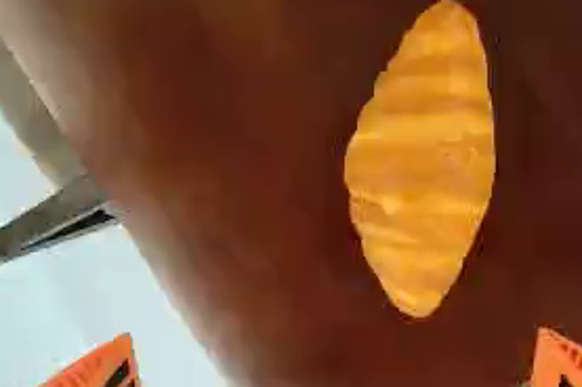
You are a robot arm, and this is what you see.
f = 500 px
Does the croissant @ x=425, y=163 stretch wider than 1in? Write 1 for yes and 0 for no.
1
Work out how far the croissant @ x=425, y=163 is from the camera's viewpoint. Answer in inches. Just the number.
8.4
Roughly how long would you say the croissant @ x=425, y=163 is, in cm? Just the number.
13.9
